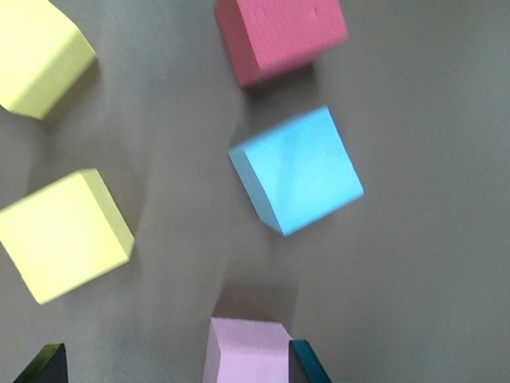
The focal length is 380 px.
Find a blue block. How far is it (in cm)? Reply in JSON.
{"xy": [298, 171], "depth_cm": 23.8}
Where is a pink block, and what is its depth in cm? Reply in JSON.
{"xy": [247, 375], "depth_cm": 25.0}
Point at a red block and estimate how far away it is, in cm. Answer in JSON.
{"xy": [278, 24], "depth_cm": 22.4}
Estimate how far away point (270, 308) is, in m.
0.310
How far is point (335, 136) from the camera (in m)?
0.237
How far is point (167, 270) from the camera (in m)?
0.296
